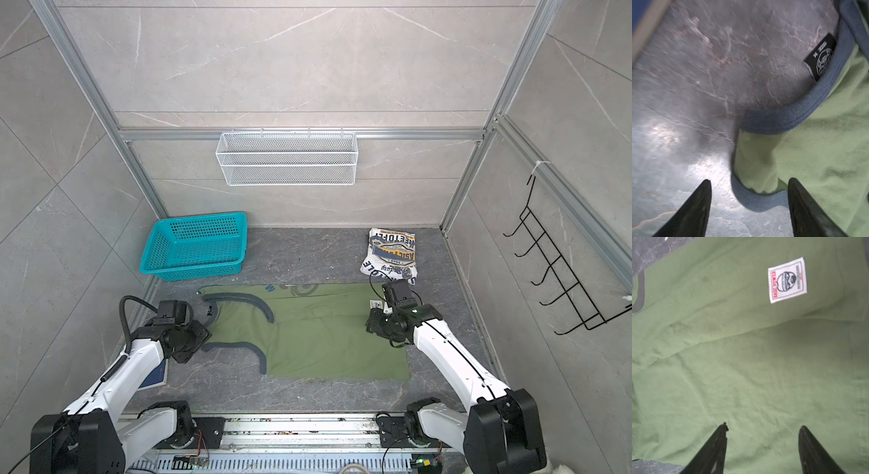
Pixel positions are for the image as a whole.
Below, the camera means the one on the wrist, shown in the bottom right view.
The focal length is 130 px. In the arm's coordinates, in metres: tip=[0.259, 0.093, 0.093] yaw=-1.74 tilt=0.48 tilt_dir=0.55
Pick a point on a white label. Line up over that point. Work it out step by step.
White label: pixel (787, 280)
Spot straight below the gripper: (782, 389)
Offset right in the picture ≈ 0.004 m
Offset up in the picture ≈ 0.125 m
Picture right, in the arm's axes = (cos(yaw), sin(yaw)) = (cos(-1.74), sin(-1.74)) = (-0.168, -0.986)
Picture up, in the arm's axes = (-sin(yaw), cos(yaw)) = (0.986, -0.168)
Move = offset right × picture right + offset up × picture up = 0.004 × (-0.168, -0.986) + 0.125 × (0.986, -0.168) = (0.123, -0.025) m
New position = tip + move = (0.259, 0.093) + (0.123, -0.025) = (0.382, 0.068) m
Length of the move = √(0.123² + (-0.025)²) = 0.126 m
Already lined up (within 0.02 m)? 0.126 ≥ 0.02, so no
